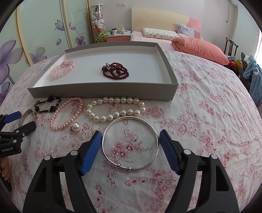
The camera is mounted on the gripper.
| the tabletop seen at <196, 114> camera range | 13.7 cm |
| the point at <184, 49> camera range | 82.3 cm |
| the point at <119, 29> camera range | 154.5 cm |
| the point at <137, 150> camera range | 11.0 cm |
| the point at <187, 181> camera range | 4.2 cm |
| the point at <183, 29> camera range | 133.4 cm |
